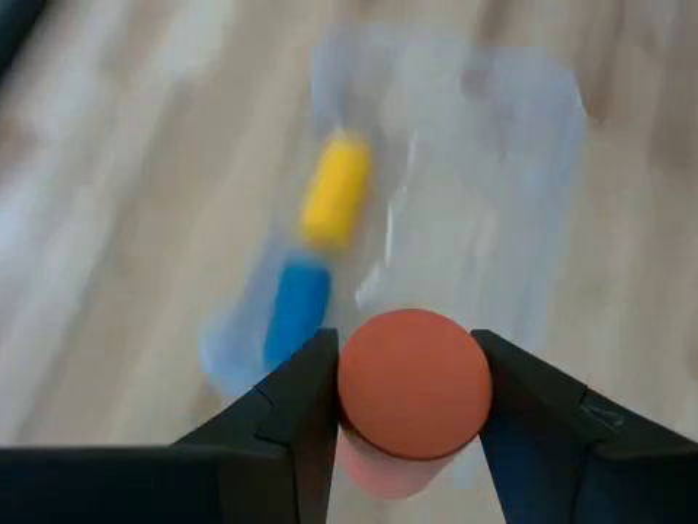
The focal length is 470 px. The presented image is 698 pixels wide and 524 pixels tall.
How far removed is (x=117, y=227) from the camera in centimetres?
30.4

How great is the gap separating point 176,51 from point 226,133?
0.080m

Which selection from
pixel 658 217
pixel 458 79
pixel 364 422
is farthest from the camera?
pixel 458 79

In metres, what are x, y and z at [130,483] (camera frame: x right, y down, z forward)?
(-0.017, 0.017, 0.036)

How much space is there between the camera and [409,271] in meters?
0.282

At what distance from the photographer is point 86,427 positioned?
270 mm

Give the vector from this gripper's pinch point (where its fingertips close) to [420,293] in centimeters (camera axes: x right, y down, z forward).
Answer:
(2.9, -0.2, 16.9)

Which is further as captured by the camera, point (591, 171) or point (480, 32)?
point (480, 32)

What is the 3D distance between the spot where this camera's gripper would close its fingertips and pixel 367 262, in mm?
177

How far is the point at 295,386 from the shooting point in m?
0.076

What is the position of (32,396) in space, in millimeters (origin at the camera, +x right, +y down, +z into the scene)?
(-184, 78, 277)

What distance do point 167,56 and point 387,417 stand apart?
1.134 ft

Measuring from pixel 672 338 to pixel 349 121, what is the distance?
9.30 inches

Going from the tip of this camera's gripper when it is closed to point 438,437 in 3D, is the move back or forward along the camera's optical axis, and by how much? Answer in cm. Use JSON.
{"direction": "back", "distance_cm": 3.7}

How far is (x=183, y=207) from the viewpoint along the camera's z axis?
1.002 ft

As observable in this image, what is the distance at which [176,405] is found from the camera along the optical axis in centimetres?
27.0

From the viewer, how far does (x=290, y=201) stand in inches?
11.86

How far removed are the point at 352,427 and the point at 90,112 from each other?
1.115ft

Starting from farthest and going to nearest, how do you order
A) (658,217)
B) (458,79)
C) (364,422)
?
1. (458,79)
2. (658,217)
3. (364,422)

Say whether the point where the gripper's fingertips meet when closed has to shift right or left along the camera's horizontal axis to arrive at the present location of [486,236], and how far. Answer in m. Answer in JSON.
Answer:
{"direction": "right", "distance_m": 0.070}

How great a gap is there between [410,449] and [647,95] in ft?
1.097

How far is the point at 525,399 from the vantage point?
0.243ft

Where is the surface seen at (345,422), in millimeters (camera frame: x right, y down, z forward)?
(-1, 26, 77)

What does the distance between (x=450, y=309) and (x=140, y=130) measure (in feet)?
0.781

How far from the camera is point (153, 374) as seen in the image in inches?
10.85

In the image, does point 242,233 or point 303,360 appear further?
point 242,233
